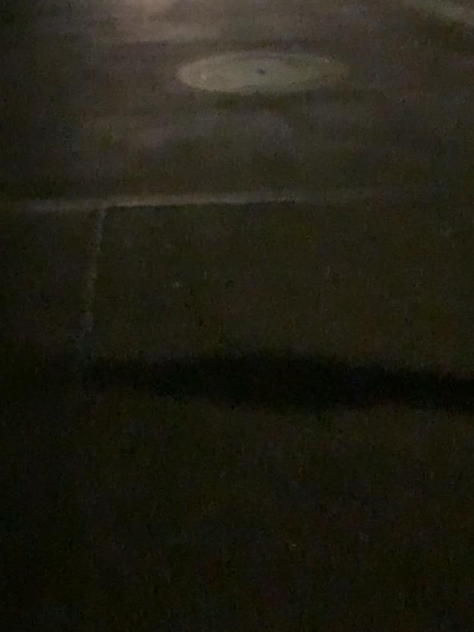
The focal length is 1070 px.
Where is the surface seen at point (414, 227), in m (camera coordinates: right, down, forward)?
(0.64, -0.32, 3.94)

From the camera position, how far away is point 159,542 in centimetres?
234

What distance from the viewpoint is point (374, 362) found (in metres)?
3.05

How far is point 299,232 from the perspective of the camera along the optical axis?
12.8ft

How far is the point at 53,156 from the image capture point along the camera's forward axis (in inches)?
185

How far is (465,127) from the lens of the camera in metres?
5.00

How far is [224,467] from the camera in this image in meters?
2.60

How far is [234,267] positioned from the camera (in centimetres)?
363

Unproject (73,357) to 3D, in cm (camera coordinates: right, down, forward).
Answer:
(-47, 12, 309)

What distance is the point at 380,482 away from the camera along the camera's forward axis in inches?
100

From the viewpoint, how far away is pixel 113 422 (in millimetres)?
2780
